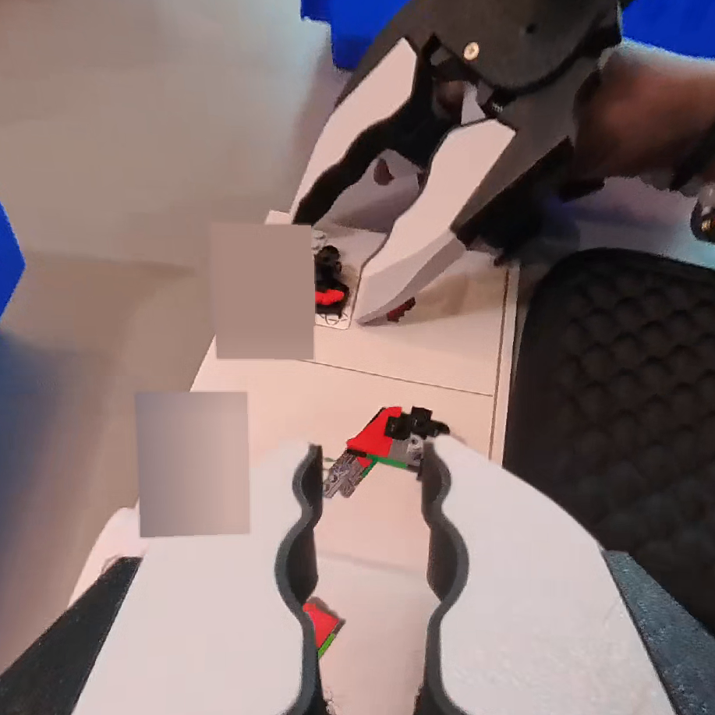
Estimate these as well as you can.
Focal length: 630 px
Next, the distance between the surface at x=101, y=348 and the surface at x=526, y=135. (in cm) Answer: about 18.4 centimetres
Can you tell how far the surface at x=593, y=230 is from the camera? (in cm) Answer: about 34.7 centimetres
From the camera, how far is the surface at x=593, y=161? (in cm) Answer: about 28.9 centimetres
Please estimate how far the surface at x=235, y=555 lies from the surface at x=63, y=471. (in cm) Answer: about 16.0 centimetres
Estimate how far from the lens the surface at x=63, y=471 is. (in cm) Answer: about 22.5 centimetres
